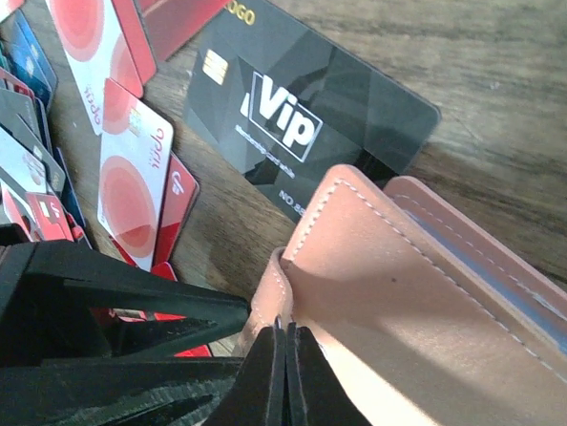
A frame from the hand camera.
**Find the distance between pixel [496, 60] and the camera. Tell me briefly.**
I'd say 80 millimetres.

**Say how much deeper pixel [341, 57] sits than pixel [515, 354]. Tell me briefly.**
Pixel [341, 57] is farther by 31 millimetres.

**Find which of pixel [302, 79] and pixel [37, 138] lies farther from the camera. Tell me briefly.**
That's pixel [37, 138].

